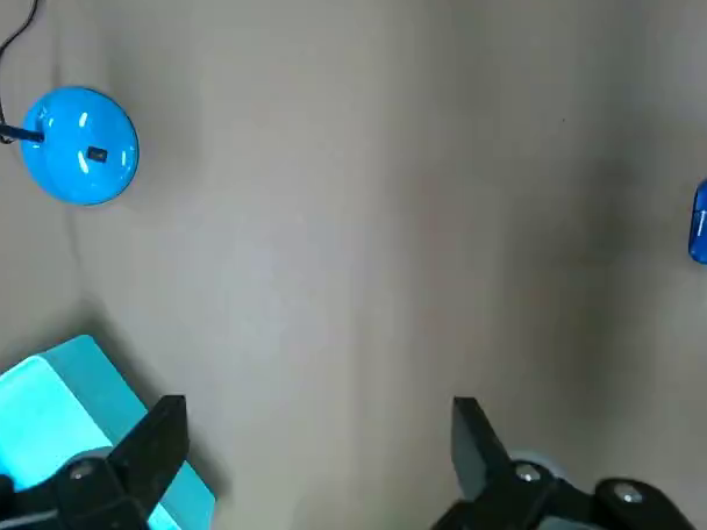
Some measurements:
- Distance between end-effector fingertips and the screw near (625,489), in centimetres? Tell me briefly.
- roughly 9.2 cm
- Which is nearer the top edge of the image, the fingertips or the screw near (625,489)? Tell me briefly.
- The fingertips are nearer the top of the image than the screw near (625,489).
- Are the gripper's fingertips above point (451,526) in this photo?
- yes
